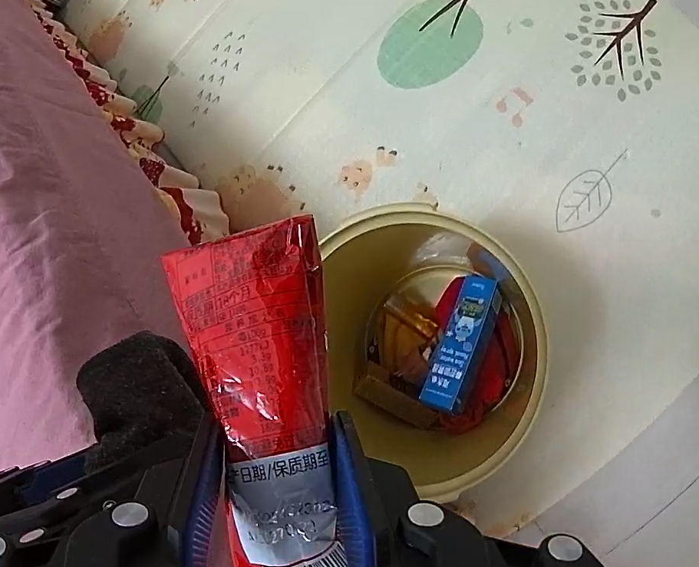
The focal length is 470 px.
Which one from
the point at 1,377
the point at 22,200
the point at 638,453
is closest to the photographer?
the point at 1,377

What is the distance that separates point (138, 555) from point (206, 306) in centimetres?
5.9

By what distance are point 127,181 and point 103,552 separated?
566 mm

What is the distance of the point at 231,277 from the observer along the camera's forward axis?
0.107 m

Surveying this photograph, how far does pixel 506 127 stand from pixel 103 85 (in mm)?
762

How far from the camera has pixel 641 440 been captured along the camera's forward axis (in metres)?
0.591

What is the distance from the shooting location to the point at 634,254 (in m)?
0.615

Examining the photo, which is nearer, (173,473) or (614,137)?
(173,473)

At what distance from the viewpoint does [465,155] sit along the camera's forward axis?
2.337 feet

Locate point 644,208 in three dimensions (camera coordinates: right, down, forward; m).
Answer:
(0.452, -0.117, 0.612)

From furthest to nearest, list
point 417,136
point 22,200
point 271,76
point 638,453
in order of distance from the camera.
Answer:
point 271,76
point 417,136
point 638,453
point 22,200

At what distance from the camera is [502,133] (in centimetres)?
69.3

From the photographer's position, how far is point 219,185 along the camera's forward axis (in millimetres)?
855

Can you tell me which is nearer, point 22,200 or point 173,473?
point 173,473

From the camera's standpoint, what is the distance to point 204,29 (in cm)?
91.7

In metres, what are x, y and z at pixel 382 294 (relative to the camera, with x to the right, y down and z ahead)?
(0.047, 0.016, 0.673)

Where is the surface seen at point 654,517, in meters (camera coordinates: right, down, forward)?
(0.507, 0.354, 0.571)

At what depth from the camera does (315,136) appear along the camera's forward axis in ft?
2.625

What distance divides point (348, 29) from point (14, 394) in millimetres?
799

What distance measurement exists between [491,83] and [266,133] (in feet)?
1.349

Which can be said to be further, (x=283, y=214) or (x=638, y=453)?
(x=283, y=214)

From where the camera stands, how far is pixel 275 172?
0.819m

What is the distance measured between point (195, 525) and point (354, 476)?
34 millimetres
